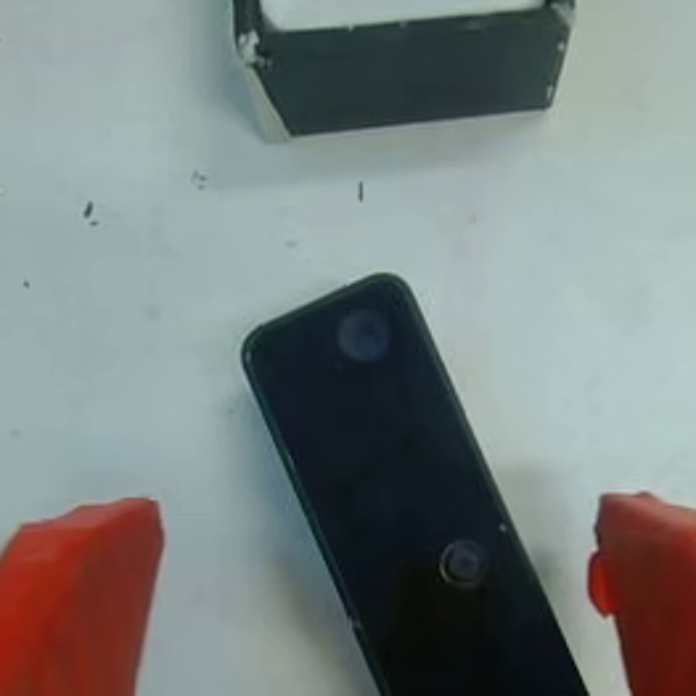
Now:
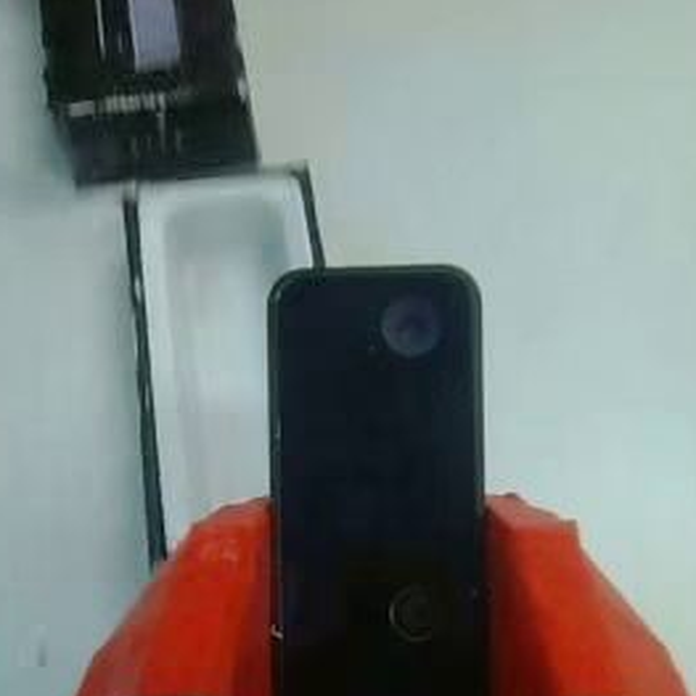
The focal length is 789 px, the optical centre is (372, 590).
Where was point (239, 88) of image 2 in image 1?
out of view
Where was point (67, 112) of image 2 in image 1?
out of view
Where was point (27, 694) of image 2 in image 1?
[74, 250]
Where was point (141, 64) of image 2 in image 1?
out of view
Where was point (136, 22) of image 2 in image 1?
out of view
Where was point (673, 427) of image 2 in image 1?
out of view
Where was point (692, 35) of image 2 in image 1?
out of view
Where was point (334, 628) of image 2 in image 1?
moved
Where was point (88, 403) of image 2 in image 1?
out of view
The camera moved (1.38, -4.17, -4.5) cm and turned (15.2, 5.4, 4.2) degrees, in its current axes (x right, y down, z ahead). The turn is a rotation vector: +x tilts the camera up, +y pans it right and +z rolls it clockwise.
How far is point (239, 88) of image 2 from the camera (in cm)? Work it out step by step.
In image 1: out of view, so can't triangulate
Depth by eye: about 20.2 cm
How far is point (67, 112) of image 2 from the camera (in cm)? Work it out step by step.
In image 1: out of view, so can't triangulate
Depth by eye: about 19.9 cm
